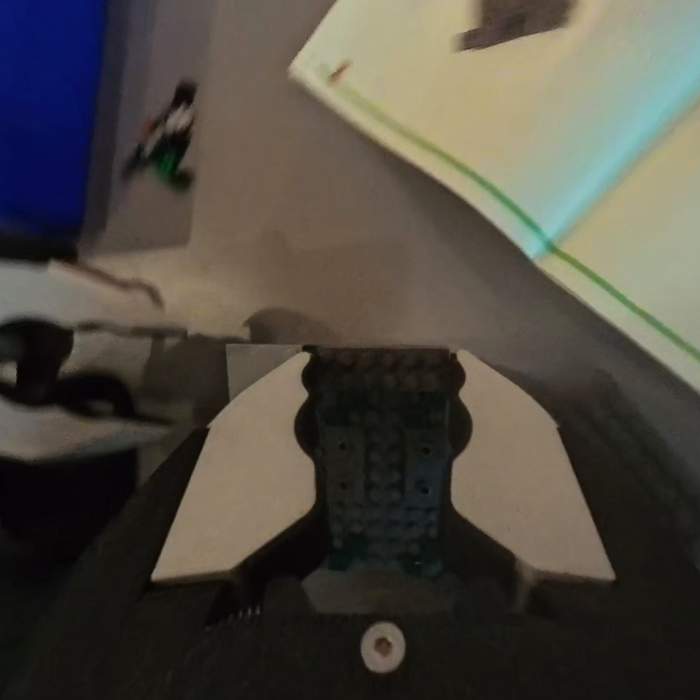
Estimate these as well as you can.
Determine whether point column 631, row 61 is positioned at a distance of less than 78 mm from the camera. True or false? False.
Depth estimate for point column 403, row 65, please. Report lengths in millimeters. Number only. 197
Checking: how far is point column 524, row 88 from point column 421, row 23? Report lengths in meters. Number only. 0.083
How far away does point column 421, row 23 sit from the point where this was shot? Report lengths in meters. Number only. 0.196
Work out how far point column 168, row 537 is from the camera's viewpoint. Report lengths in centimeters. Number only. 6.8
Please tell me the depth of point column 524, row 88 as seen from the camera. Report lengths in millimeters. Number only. 146
